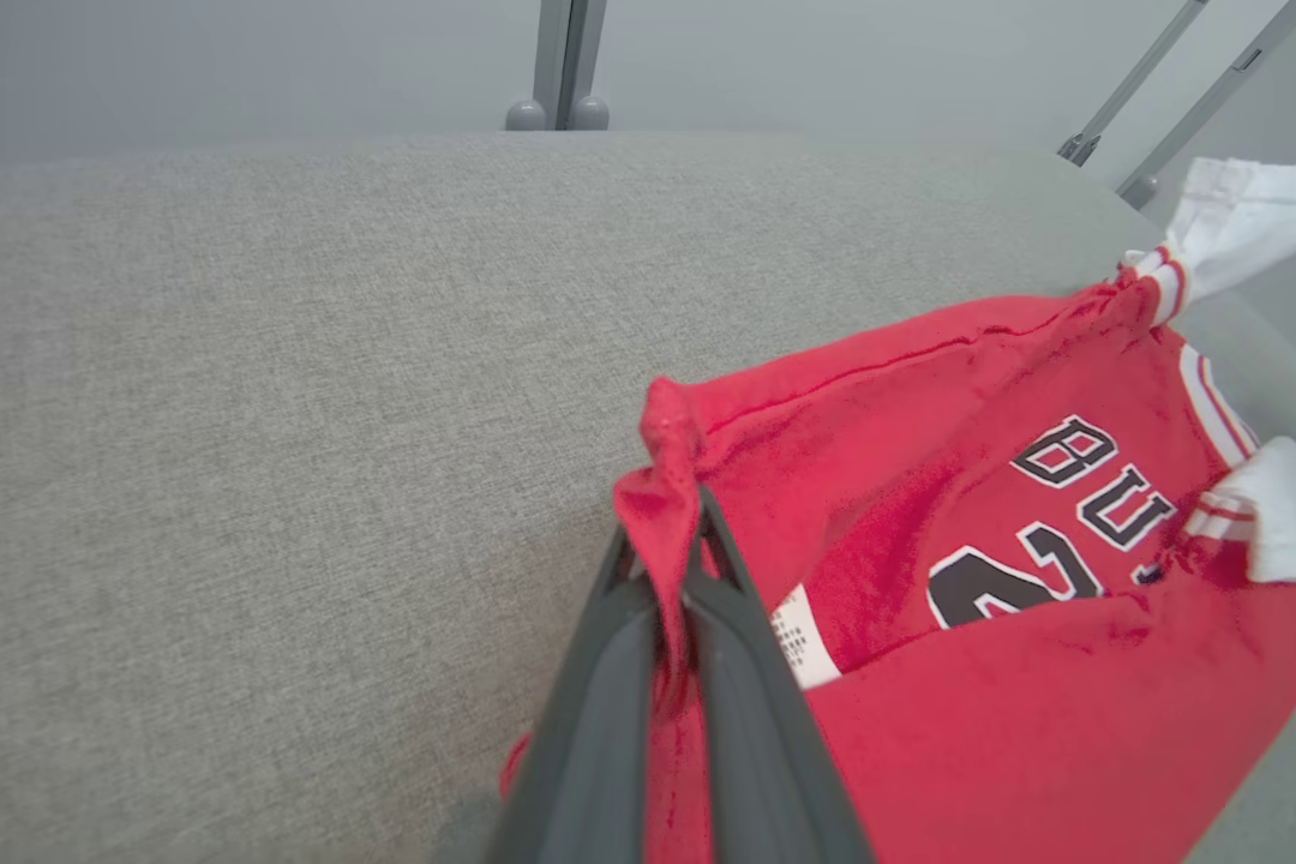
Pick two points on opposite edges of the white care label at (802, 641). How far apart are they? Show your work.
Real size ~ 2.3 cm
Edges: (785, 601), (820, 683)
Apparent size = sqrt((820 - 785)**2 + (683 - 601)**2) = 89 px
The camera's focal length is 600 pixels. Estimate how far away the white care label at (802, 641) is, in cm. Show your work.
Depth = focal length * real size / apparent size = 600 * 2.3 / 89 = 15.5 cm
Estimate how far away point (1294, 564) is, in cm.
22.0
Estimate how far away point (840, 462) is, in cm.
18.3
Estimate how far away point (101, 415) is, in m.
0.155
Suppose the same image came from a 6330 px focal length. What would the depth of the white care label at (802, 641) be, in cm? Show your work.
Depth = focal length * real size / apparent size = 6330 * 2.3 / 89 = 163.6 cm
